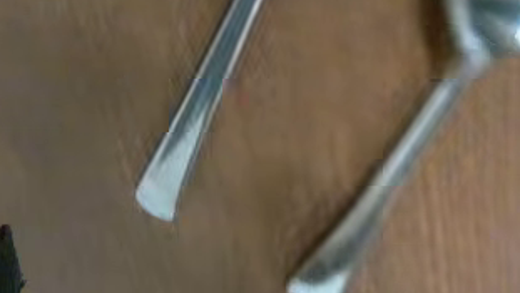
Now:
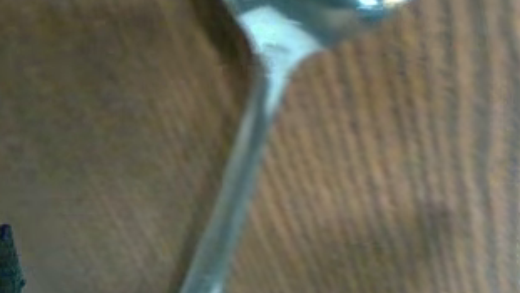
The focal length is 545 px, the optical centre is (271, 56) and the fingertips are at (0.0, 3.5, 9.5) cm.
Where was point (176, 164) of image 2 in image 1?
[376, 118]
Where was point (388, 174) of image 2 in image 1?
[517, 155]
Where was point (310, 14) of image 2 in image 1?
[496, 36]
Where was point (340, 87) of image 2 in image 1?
[501, 89]
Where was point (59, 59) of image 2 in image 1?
[325, 37]
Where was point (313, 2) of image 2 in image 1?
[500, 30]
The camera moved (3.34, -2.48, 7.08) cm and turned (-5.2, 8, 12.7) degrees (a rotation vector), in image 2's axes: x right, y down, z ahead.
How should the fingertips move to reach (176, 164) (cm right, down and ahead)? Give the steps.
Same point in image 1: (376, 118)
Lens distortion: small
Without the rotation = (376, 118) rotated by (5.2, -8, -12.7) degrees = (304, 52)
Parallax in x = 304 - 176 = 128 px
Pixels from centre = 304 - 271 = 33 px
Depth = (focal length * move right - pixels from centre * move ahead) / parallax = (545 * 3.34 - 33 * 7.08) / 128 = (1820.3 - 233.64) / 128 = 1586.66 / 128 = 12.4 cm
Right of the camera = (x - centre x) * depth / focal length = (176 - 271) * 12.4 / 545 = -2.2 cm
Down from the camera = (y - centre y) * depth / focal length = (164 - 56) * 12.4 / 545 = 2.5 cm
From the fingertips = (right, down, depth) - fingertips = (-2.2, 2.5, 12.4) - (0.0, 3.5, 9.5) = (-2.2, -1.0, 2.9) cm
If I closed now, would that point be between the fingertips? no
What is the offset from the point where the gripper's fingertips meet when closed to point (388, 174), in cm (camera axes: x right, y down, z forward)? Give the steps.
Same point in image 1: (517, 155)
Lens distortion: small
Without the rotation = (517, 155) rotated by (5.2, -8, -12.7) degrees = (439, 56)
Parallax in y = 56 - 174 = -118 px
Pixels from centre = 56 - 56 = 0 px
Depth = (focal length * move down - pixels from centre * move ahead) / parallax = (545 * (-2.48) - 0 * 7.08) / (-118) = (-1351.6 - 0) / (-118) = -1351.6 / (-118) = 11.5 cm
Right of the camera = (x - centre x) * depth / focal length = (388 - 271) * 11.5 / 545 = 2.5 cm
Down from the camera = (y - centre y) * depth / focal length = (174 - 56) * 11.5 / 545 = 2.5 cm
From the fingertips = (right, down, depth) - fingertips = (2.5, 2.5, 11.5) - (0.0, 3.5, 9.5) = (2.5, -1.0, 2.0) cm
If I closed now, would that point be between the fingertips? no
